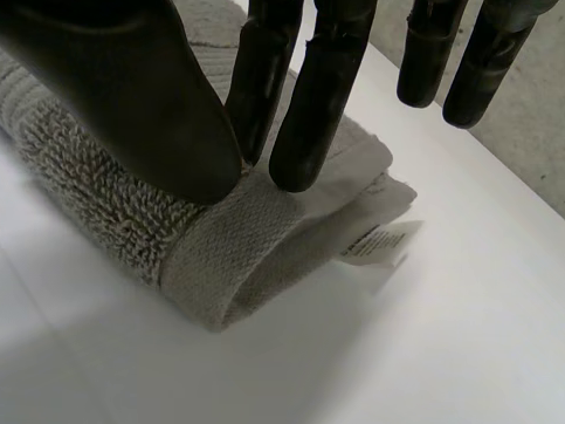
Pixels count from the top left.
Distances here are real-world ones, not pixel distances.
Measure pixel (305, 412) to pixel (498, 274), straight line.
roughly 22.4 cm
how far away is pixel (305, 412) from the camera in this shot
roughly 22.6 cm
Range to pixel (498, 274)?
roughly 37.0 cm
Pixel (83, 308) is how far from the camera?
roughly 21.0 cm
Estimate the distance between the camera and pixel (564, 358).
roughly 34.7 cm
